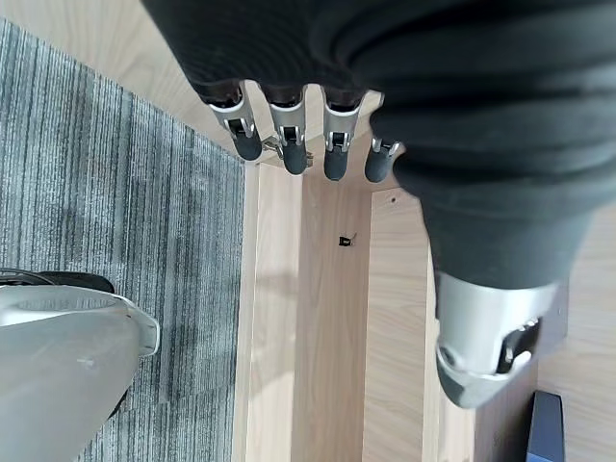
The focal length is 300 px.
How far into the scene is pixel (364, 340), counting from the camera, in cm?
approx. 76.8 centimeters
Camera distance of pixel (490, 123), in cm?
approx. 4.9 centimeters
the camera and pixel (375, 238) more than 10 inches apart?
yes
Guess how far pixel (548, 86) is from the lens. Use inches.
approx. 1.7 inches
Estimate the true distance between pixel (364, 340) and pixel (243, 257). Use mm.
approx. 379 millimeters
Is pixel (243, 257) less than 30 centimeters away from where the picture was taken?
no
